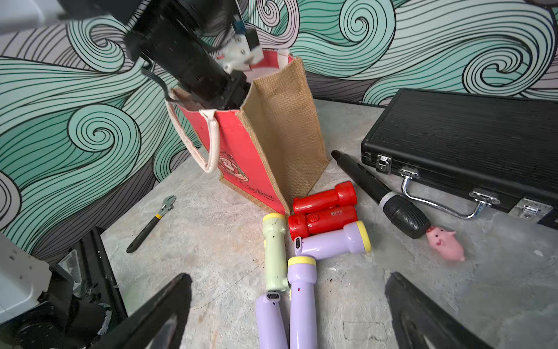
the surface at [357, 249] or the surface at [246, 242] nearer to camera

The surface at [357, 249]

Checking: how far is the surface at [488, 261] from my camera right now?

27.2 cm

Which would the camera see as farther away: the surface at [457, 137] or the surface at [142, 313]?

The surface at [457, 137]

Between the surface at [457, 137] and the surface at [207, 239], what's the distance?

51.8 cm

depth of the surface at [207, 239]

43.5 cm

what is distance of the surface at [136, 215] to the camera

55.2 cm

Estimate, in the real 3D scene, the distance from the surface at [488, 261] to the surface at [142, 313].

39.8 cm

